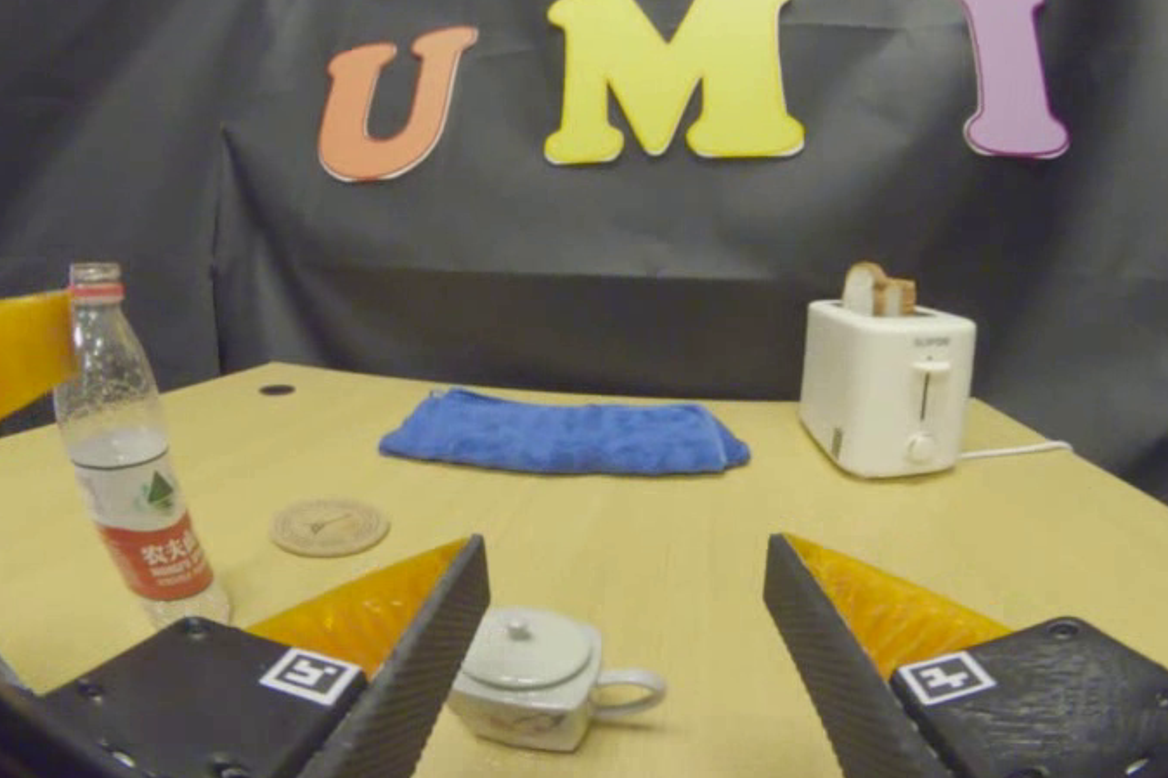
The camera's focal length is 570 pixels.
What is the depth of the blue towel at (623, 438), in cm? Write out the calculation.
True span: about 35.5 cm
Edges: (402, 424), (748, 447)
Span in pixels = sqrt((748 - 402)^2 + (447 - 424)^2) = 347 px
Distance = focal length * true span / span in pixels = 570 * 35.5 / 347 = 58.3 cm
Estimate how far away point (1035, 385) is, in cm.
65.6
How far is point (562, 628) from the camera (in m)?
0.190
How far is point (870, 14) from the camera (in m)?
0.630
